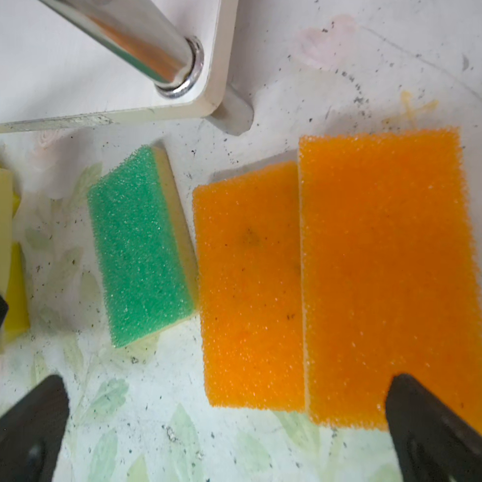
> If an outpainting tool extended the scene outward past the orange sponge near (x=388, y=274), away from the light green sponge near (x=139, y=227), which border would grow, left or right? Return JSON.
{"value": "right"}
> Drawing a vertical divider line midway between the orange sponge near (x=388, y=274) and the light green sponge near (x=139, y=227), which side of it is the light green sponge near (x=139, y=227) on, right or left? Return JSON.
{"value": "left"}
